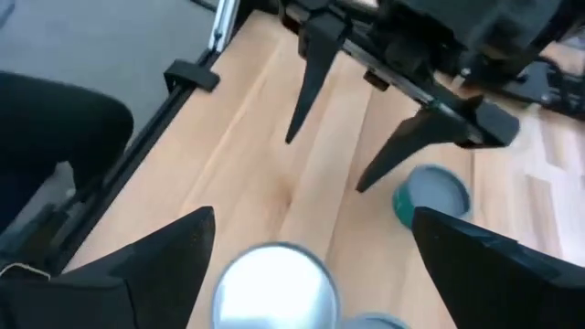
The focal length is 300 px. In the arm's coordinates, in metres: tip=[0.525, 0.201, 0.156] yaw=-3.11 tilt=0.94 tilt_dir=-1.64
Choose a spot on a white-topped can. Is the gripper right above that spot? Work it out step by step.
White-topped can: pixel (274, 285)
Going straight down, the gripper lands at: (293, 262)
Error right in the image ~ -0.009 m
Error up in the image ~ -0.013 m
Image right, in the arm's axes = (cos(yaw), sin(yaw)) = (cos(-3.11), sin(-3.11)) = (-1.000, -0.032)
Image up, in the arm's axes = (-sin(yaw), cos(yaw)) = (0.032, -1.000)
Move = error right * image right + error up * image up = -0.009 * (-1.000, -0.032) + (-0.013) * (0.032, -1.000) = (0.009, 0.013) m
Target = tip + move = (0.525, 0.201) + (0.009, 0.013) = (0.534, 0.214) m
Distance to move = sqrt(0.009**2 + 0.013**2) = 0.016 m
Lined up (within 0.02 m)? 0.016 < 0.02, so yes
